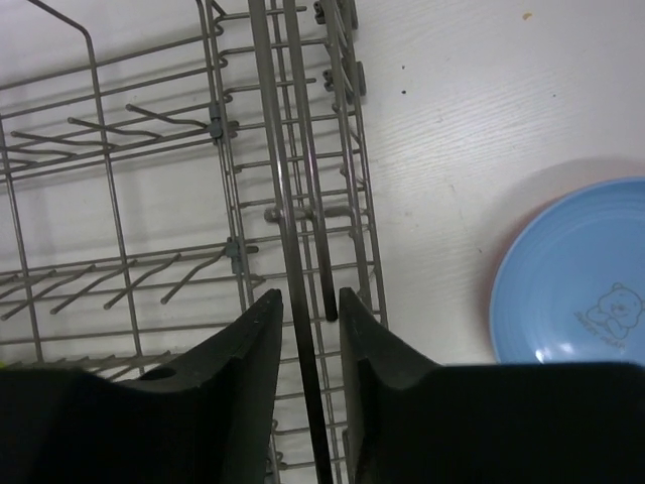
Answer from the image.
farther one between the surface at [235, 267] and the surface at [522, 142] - The surface at [235, 267]
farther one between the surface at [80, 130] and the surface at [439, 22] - The surface at [80, 130]
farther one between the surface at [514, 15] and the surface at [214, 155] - The surface at [214, 155]
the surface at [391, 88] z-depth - 32.7 cm
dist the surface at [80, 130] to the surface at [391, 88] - 30.0 cm
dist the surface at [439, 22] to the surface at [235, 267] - 26.8 cm
